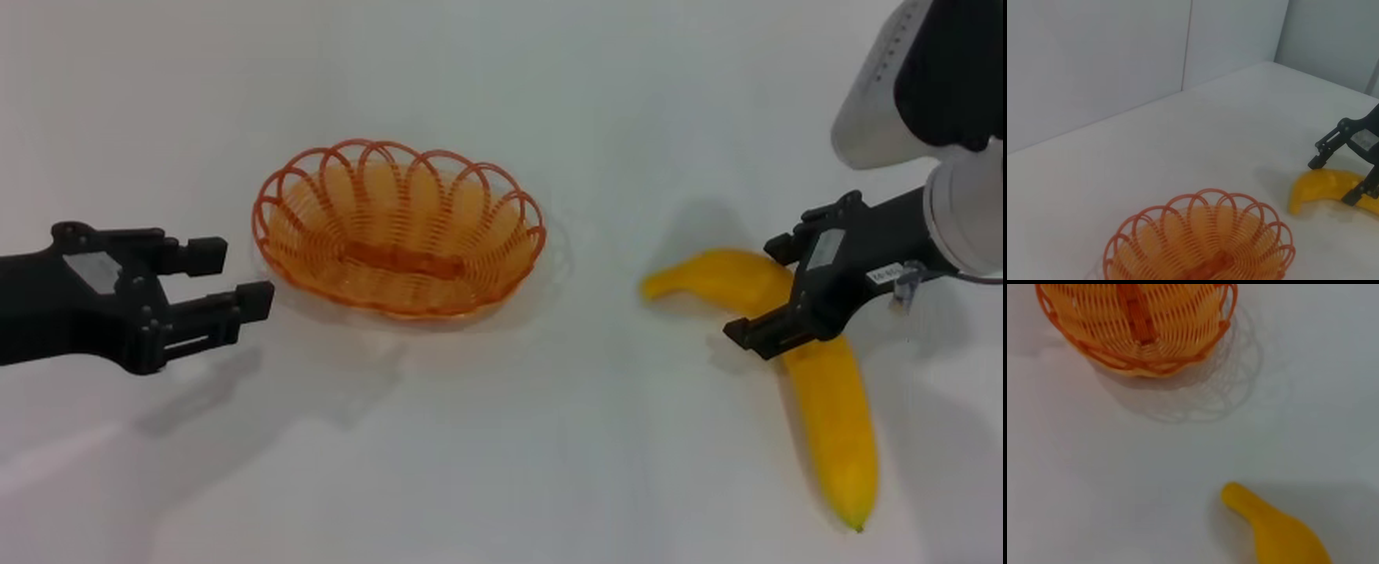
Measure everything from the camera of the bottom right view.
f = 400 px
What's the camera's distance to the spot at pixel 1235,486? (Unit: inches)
8.6in
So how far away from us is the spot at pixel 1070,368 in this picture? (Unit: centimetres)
27.3cm
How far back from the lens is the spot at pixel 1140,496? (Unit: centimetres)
22.9cm
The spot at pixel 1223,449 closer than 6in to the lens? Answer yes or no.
no
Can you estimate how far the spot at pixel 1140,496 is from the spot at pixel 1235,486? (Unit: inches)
2.2in
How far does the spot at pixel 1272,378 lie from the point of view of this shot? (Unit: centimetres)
27.4cm
